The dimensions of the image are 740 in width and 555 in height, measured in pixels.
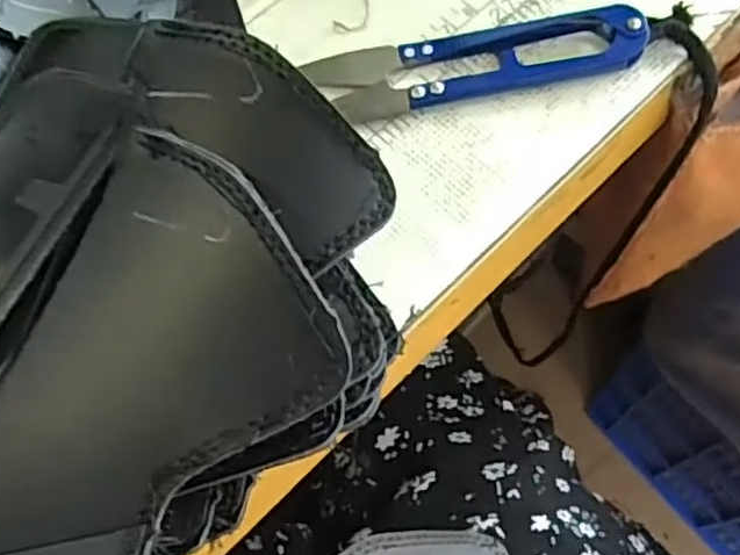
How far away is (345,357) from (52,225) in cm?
8.1

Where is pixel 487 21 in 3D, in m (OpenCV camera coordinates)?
(0.039, -0.084, 0.251)

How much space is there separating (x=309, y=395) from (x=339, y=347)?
1.2 cm

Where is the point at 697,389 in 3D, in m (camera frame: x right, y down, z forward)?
(0.296, 0.101, 0.646)

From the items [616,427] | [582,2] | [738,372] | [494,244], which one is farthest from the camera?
[616,427]

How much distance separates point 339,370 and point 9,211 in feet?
0.303

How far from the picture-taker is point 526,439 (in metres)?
0.383

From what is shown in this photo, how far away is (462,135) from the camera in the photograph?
0.234 m

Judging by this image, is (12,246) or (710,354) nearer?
(12,246)

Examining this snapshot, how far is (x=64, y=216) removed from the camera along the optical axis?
0.630 feet

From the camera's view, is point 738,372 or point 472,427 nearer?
point 472,427

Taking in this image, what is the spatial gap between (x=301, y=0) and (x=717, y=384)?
51.1 cm

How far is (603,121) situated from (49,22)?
17.0cm

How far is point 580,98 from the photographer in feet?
0.768

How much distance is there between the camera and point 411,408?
379 mm

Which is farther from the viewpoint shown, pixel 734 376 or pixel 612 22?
pixel 734 376

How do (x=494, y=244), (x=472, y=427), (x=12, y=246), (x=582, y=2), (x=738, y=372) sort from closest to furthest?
(x=12, y=246) < (x=494, y=244) < (x=582, y=2) < (x=472, y=427) < (x=738, y=372)

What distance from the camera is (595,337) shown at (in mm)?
985

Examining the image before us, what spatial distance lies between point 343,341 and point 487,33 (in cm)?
13.1

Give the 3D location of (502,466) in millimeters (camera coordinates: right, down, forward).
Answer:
(65, 92, 355)

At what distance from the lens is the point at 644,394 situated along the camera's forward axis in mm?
797

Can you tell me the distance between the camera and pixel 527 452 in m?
0.374

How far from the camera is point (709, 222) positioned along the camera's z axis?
0.352m
